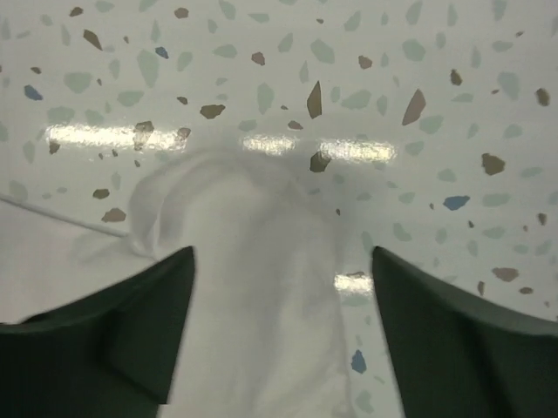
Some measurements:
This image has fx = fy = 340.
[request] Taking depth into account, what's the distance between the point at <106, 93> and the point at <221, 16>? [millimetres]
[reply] 106 millimetres
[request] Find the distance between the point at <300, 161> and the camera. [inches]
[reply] 10 inches
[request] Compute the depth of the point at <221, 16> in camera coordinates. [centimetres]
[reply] 25 centimetres
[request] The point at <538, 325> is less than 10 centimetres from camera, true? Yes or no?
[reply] yes
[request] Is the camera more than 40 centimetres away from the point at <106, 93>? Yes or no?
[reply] no
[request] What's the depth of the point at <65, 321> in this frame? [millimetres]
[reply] 70 millimetres
